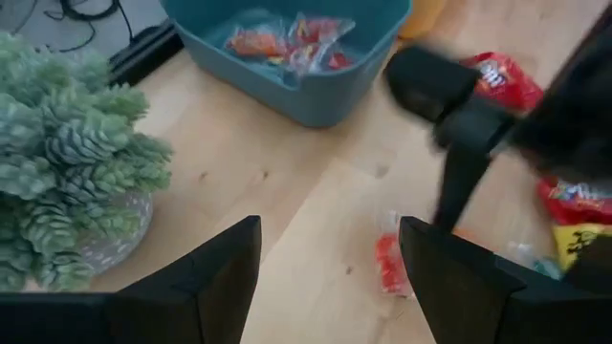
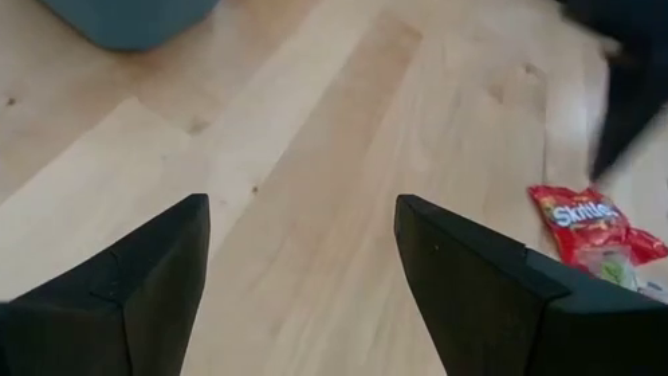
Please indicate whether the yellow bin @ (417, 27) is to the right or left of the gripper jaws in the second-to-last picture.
right

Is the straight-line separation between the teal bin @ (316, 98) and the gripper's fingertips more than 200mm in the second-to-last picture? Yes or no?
no

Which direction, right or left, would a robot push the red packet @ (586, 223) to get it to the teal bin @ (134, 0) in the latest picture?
left

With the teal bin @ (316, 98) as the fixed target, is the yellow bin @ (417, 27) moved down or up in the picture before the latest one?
down

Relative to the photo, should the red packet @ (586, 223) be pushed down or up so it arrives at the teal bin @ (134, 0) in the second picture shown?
up

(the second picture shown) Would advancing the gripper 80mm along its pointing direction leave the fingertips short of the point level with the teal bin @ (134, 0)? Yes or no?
yes

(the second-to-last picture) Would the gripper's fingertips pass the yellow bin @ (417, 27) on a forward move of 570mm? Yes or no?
yes

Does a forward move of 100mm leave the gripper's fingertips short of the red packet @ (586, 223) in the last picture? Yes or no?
yes

